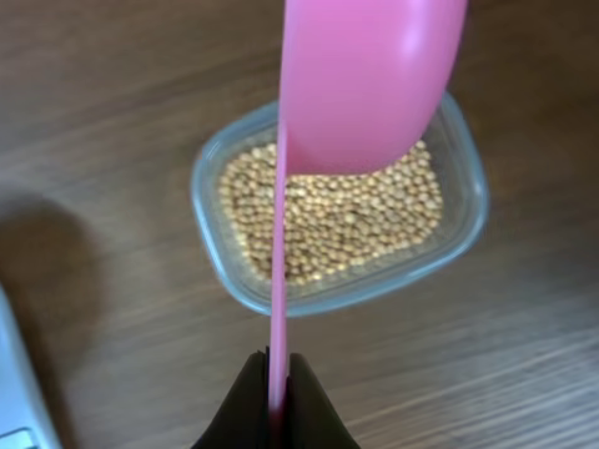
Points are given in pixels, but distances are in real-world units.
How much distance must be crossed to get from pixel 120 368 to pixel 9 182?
16.1 centimetres

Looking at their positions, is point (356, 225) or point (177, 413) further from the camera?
point (177, 413)

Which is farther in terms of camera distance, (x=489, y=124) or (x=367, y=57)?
(x=489, y=124)

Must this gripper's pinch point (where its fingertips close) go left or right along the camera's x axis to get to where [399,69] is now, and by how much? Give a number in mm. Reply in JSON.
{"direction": "right", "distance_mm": 30}

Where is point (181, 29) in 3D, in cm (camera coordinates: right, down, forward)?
(-8.8, -14.6, 29.5)

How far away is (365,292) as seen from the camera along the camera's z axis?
231 mm

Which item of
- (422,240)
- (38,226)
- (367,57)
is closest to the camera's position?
(367,57)

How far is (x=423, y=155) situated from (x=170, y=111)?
0.182 m

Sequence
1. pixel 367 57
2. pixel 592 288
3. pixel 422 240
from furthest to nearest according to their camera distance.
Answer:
pixel 592 288 > pixel 422 240 > pixel 367 57

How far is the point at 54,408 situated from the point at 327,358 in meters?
0.206

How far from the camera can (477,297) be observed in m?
0.307

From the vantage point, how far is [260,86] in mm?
299

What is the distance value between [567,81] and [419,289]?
19.2 centimetres

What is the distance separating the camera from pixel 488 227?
0.307 m

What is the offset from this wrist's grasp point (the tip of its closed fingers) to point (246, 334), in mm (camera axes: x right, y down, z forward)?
(-34, 47, 202)

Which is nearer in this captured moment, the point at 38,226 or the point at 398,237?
the point at 398,237

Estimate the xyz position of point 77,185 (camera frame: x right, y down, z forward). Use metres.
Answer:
(-0.164, -0.029, 0.290)

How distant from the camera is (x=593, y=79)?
1.026 feet

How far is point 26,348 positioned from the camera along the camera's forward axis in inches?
11.31

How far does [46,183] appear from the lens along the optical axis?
0.289m

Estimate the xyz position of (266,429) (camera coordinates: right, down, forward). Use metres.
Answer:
(-0.006, 0.034, 0.067)

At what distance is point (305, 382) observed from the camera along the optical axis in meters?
0.076

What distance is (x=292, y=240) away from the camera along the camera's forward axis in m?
0.270

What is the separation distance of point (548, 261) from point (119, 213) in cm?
32.1

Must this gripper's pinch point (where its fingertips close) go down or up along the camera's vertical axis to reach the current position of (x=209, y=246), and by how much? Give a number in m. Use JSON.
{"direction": "up", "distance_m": 0.023}

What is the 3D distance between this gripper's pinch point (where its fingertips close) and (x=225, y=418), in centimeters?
3.3

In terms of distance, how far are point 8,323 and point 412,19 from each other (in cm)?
31.4
